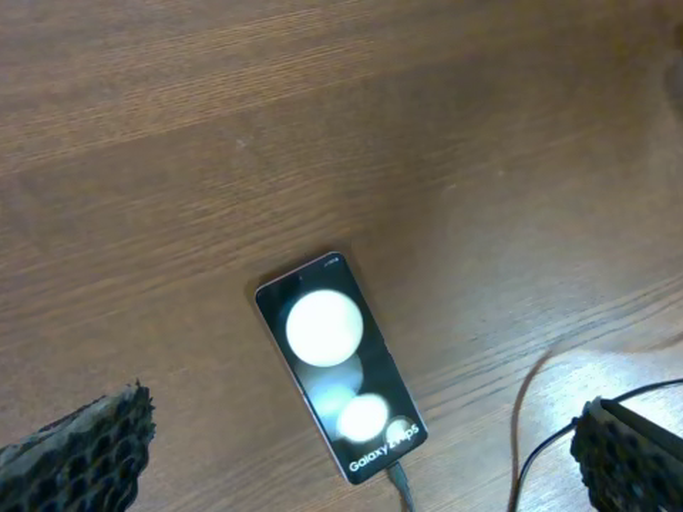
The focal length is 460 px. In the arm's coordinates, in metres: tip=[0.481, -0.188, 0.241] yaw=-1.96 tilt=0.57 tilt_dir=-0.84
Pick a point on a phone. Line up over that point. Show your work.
Phone: pixel (310, 303)
Going straight down, the gripper lands at: (279, 321)
Gap right in the image: about 0.022 m
Gap up in the image: about 0.013 m
Image right, in the arm's axes = (cos(yaw), sin(yaw)) = (cos(-1.96), sin(-1.96)) = (-0.379, -0.925)
Image up, in the arm's axes = (-sin(yaw), cos(yaw)) = (0.925, -0.379)
Move = gap right * image right + gap up * image up = 0.022 * (-0.379, -0.925) + 0.013 * (0.925, -0.379) = (0.004, -0.025) m
Target = tip + move = (0.481, -0.188) + (0.004, -0.025) = (0.485, -0.213) m
Distance to move = sqrt(0.004^2 + (-0.025)^2) = 0.025 m
Already lined up (within 0.02 m)? 0.025 >= 0.02, so no
